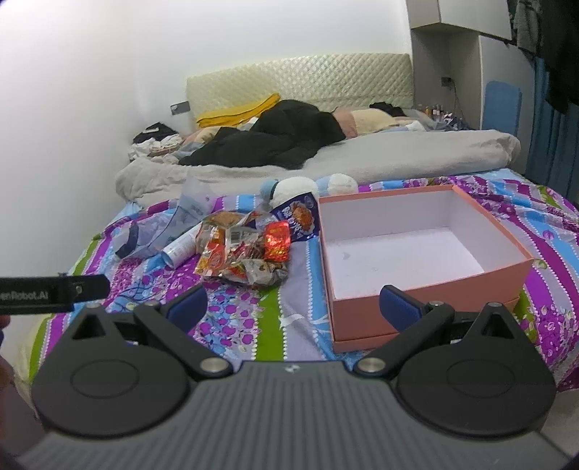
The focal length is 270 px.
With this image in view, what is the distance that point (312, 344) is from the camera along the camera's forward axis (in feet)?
1.30

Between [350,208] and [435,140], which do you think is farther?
[435,140]

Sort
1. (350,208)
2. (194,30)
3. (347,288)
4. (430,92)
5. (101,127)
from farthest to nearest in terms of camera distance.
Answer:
1. (430,92)
2. (194,30)
3. (101,127)
4. (350,208)
5. (347,288)

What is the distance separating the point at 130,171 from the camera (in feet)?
3.53

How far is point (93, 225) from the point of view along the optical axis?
1.30 m

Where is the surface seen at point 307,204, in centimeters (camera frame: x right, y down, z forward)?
(3.1, -4.5, 65.7)

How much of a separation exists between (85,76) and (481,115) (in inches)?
112.67

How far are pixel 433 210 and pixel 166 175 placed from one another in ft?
3.08

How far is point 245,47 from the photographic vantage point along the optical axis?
1788 mm

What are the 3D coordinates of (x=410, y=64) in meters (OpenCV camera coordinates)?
(0.969, -1.323, 1.809)

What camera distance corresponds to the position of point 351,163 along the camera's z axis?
90.8 centimetres

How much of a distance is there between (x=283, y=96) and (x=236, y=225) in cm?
163.2

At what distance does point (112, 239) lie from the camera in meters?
0.60

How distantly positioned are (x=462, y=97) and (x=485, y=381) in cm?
247.4

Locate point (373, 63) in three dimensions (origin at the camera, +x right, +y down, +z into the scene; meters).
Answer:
(0.627, -1.275, 1.800)

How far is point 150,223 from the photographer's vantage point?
725 mm

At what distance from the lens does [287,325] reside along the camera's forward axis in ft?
1.45

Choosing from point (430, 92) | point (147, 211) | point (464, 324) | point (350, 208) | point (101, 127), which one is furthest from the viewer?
point (430, 92)

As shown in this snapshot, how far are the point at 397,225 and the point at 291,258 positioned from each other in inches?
10.48

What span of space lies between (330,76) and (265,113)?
1.06 meters

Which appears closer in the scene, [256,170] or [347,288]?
[347,288]

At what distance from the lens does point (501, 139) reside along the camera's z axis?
0.90 m
